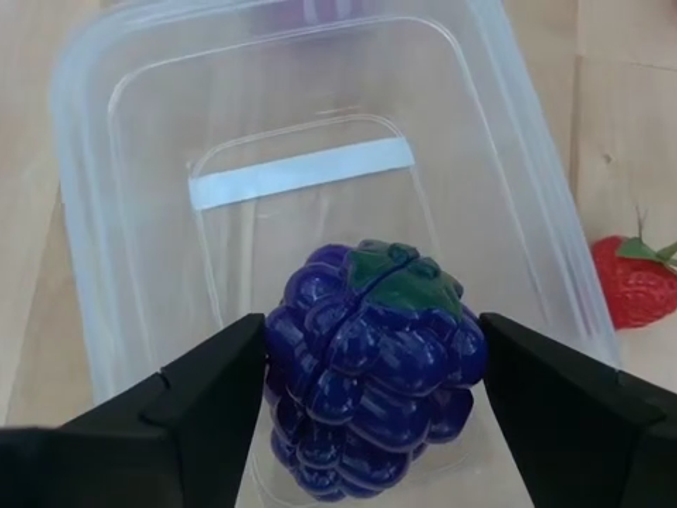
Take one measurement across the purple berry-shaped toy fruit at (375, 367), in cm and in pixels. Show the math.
Physical span: about 4.5 cm
Endpoints: (266, 382), (487, 353)
Span in pixels = sqrt((487 - 266)^2 + (382 - 353)^2) = 223 px
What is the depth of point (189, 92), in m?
0.17
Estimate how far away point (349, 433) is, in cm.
9.0
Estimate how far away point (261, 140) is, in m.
0.17
